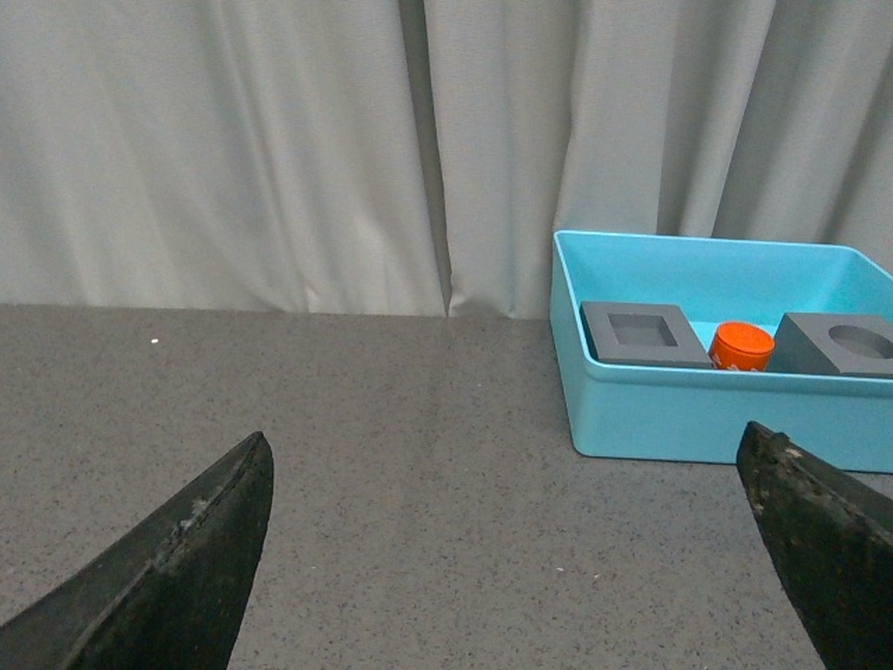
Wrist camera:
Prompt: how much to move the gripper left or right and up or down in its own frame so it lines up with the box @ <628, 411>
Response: right by 13.0 centimeters / down by 19.0 centimeters

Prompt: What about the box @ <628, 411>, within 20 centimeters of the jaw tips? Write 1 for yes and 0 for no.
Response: 0

